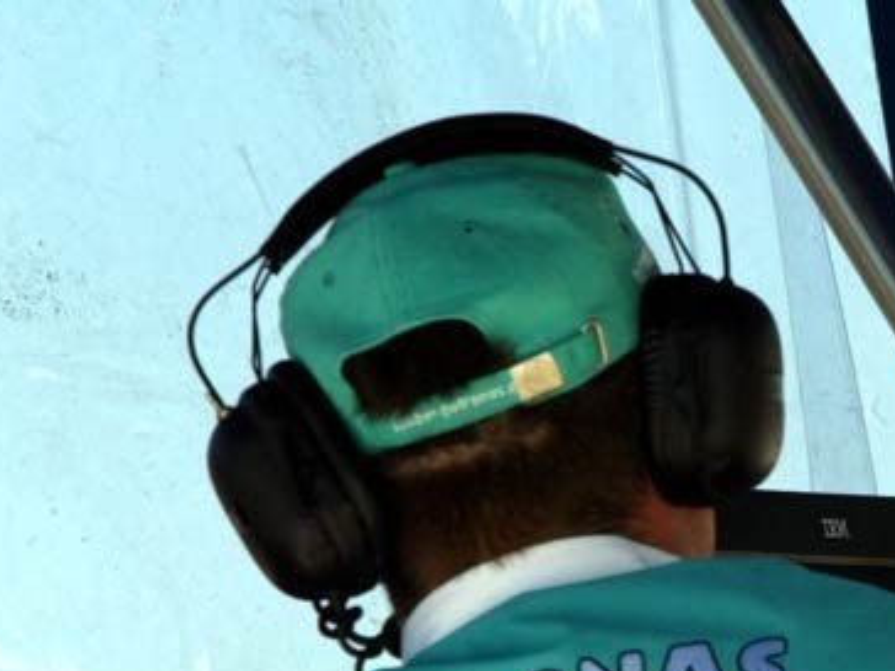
How far does the camera sit from the headphone headband @ (429,153)?
[A] 1.08 m [B] 2.40 m [C] 3.58 m [D] 1.61 m
=> [D]
How far does the camera sit from the spot at (724,618)?
[A] 1.47 m [B] 2.36 m
=> [A]
How far does the camera sit from the green baseball cap @ (480,278)?
[A] 1.53 m [B] 0.84 m
=> [A]
How far does the camera sit from the black headphones @ (318,453)?
[A] 1.56 m [B] 2.48 m [C] 0.98 m [D] 0.62 m
=> [A]
